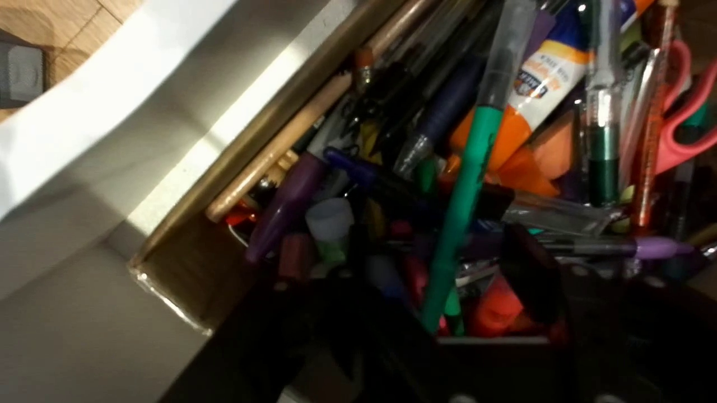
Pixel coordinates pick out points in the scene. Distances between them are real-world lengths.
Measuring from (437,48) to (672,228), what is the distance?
5.49 inches

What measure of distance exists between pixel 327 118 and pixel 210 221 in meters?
0.065

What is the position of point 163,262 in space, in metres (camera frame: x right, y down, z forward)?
(-0.066, 0.020, 0.138)

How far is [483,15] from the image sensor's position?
16.3 cm

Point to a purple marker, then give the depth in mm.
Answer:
(288, 204), 170 mm

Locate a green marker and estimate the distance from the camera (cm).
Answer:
(475,156), 14.5 cm

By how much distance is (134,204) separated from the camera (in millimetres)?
218

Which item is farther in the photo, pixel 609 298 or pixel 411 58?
pixel 411 58

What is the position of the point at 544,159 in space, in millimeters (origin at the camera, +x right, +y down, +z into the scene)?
(80, -19, 179)

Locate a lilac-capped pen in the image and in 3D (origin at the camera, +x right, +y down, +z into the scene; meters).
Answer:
(661,247), at (0.132, 0.019, 0.180)

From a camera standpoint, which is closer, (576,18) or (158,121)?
(158,121)

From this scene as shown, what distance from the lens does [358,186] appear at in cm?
17.4

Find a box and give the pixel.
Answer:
[185, 201]

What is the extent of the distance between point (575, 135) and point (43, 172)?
187 millimetres

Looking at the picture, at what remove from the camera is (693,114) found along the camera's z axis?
19.8 centimetres

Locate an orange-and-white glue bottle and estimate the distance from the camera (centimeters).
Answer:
(552, 79), 16.6 centimeters

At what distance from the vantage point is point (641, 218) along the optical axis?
0.623 feet

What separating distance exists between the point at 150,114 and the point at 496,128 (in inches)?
4.50

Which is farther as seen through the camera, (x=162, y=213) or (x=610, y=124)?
(x=162, y=213)

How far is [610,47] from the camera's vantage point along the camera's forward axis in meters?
0.158

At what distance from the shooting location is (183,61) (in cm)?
11.2

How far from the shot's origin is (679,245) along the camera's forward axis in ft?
0.596
